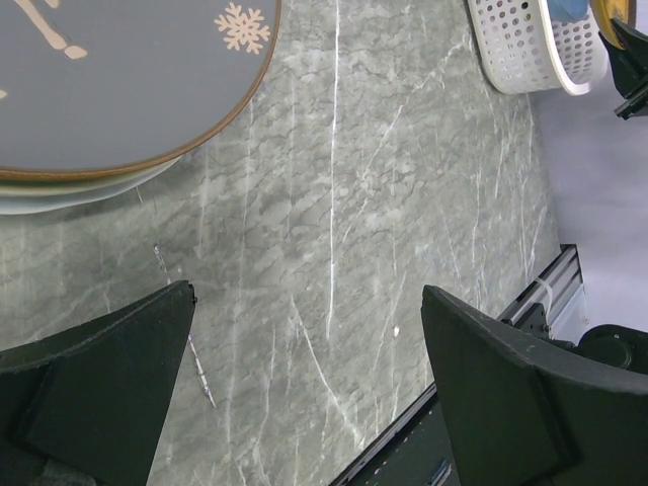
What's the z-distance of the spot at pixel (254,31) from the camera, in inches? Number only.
7.1
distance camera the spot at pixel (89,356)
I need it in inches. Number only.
3.3
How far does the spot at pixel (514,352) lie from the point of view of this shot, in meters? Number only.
0.084
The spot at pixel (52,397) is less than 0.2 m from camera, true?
yes
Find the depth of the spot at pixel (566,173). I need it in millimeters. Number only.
640
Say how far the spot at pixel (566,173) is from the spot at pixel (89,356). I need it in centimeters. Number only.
72.7
